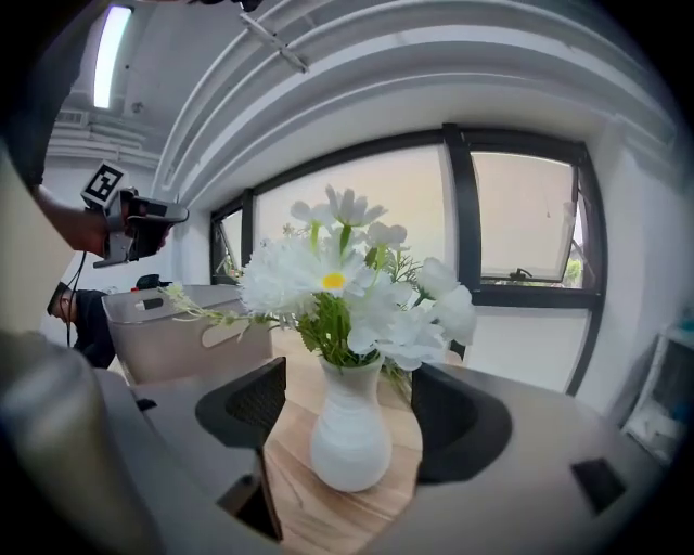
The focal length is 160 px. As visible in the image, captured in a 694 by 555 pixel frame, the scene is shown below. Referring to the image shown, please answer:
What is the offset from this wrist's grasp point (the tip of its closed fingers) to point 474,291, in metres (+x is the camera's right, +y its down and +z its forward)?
(0.593, -0.005, 0.533)

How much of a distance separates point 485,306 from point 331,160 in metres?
1.232

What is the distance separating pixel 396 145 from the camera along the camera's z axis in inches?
30.02

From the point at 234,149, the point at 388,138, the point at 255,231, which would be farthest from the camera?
the point at 255,231

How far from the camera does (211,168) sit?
111.9 centimetres

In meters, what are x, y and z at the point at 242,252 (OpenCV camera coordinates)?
(-0.946, -0.261, 1.342)

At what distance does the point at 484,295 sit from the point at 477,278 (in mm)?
88

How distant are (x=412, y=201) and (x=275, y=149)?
883 millimetres

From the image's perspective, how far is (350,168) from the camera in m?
0.936

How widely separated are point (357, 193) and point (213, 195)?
4.816ft

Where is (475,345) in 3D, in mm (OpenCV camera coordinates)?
(673, 337, 693)

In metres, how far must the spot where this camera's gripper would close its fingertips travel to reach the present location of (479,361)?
1.003

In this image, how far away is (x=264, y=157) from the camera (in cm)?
87.9

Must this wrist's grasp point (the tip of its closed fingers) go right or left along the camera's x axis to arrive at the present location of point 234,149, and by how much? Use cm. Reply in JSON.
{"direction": "left", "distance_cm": 88.7}

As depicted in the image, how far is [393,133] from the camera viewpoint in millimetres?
725

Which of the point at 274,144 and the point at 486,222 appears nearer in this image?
the point at 486,222

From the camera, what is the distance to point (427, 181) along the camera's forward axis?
2.483ft

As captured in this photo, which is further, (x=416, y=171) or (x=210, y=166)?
(x=210, y=166)

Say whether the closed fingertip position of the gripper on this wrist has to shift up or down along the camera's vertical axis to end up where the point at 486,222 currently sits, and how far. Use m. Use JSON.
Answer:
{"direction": "up", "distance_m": 0.348}

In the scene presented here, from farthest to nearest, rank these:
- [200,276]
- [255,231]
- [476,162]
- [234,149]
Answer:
[200,276] > [255,231] > [234,149] > [476,162]

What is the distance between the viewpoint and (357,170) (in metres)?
0.920

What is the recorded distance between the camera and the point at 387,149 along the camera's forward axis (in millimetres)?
799

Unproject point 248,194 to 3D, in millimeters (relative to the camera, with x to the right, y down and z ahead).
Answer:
(-906, -804, 1298)

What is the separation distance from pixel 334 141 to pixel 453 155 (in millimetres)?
664

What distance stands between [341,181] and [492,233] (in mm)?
938

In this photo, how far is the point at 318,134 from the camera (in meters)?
0.734

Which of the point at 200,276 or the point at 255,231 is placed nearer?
the point at 255,231
